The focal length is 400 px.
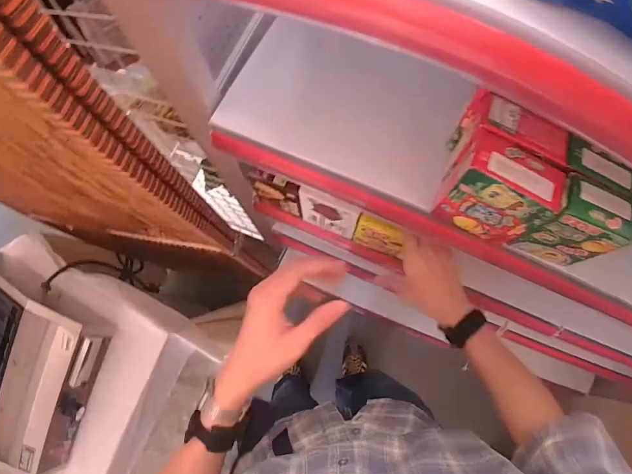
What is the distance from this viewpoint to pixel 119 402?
63.3 centimetres

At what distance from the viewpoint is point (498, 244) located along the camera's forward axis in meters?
0.42

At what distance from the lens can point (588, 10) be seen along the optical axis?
149 millimetres

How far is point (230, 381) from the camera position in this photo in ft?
1.18

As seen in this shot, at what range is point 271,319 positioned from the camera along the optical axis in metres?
0.35

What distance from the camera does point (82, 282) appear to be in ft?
2.17

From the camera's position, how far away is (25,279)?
0.62 m

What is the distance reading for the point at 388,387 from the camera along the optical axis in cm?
76.5
